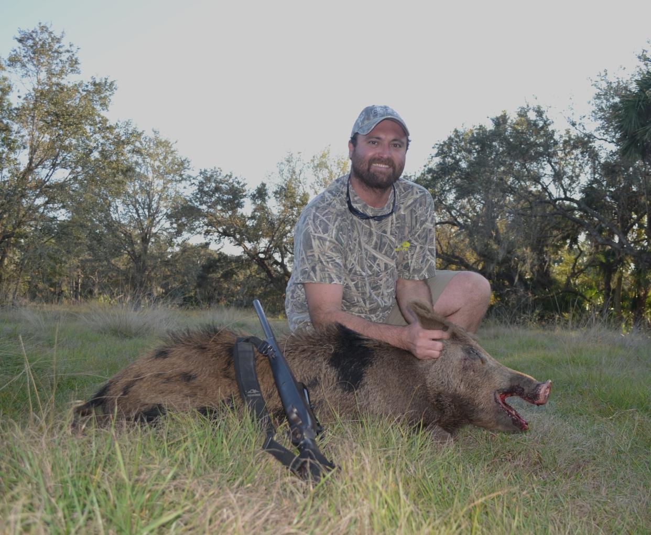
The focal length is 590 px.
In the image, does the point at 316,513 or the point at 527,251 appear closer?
the point at 316,513

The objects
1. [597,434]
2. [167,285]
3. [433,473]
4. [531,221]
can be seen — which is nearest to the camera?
[433,473]

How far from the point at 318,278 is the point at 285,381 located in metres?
1.48

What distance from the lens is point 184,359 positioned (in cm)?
344

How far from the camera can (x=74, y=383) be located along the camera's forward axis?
4.96 m

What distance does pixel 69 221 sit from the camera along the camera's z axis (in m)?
19.8

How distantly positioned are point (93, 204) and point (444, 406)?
1946 cm

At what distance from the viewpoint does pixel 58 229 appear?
19656 mm

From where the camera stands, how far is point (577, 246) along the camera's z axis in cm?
2022

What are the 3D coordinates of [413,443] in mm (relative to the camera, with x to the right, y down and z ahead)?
(493, 989, 3312)

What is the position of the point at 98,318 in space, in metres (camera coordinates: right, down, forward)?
(-3.61, 0.80, 9.39)

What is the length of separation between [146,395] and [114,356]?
348 cm

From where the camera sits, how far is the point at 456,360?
12.0 ft

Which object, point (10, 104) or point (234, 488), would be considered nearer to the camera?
point (234, 488)

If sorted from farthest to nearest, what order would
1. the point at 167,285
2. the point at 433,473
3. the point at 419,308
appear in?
the point at 167,285 > the point at 419,308 > the point at 433,473

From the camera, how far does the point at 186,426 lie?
2.83 m

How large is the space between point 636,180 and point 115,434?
60.9 ft

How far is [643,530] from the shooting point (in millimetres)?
2713

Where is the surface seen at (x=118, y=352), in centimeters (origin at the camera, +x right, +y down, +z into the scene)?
(-237, 98, 678)

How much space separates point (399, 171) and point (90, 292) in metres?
21.2

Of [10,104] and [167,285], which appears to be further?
[167,285]

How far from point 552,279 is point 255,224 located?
42.5 feet

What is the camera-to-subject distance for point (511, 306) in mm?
19672
